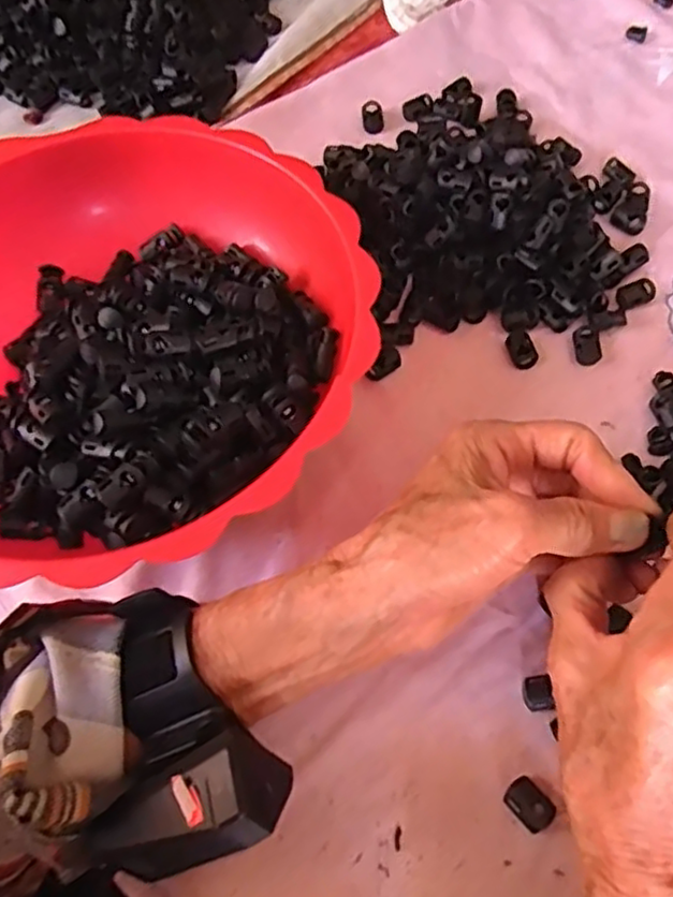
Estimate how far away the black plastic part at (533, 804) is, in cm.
27.9
